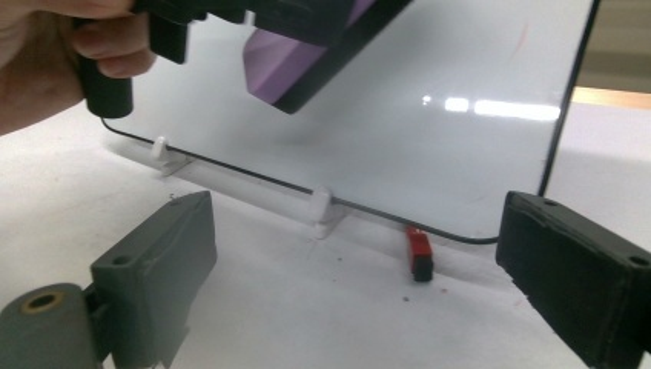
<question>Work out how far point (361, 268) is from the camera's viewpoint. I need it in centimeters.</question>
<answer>Looks like 20.0 cm.</answer>
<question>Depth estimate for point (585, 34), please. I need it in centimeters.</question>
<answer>16.0 cm.</answer>
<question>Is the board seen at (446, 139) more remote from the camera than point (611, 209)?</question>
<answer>no</answer>
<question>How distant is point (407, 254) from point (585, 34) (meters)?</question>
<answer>Close to 0.145 m.</answer>
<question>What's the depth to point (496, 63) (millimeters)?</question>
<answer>About 176 mm from the camera.</answer>
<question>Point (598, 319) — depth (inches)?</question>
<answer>Approximately 2.5 in.</answer>
